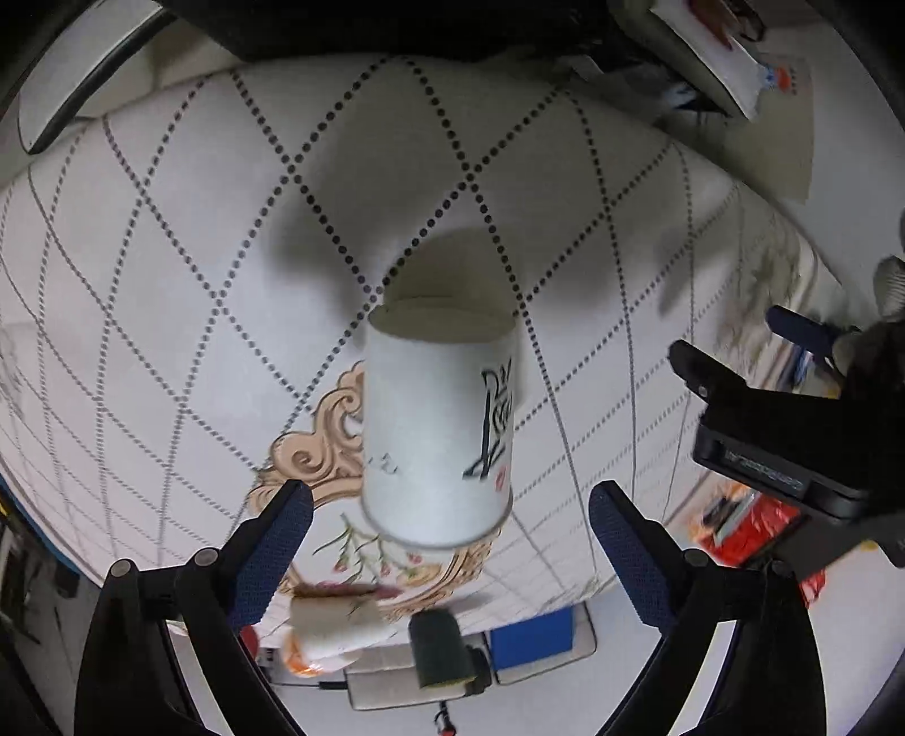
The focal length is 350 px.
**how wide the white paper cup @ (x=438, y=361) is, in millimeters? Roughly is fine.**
56

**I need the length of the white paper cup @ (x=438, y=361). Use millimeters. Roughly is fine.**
107

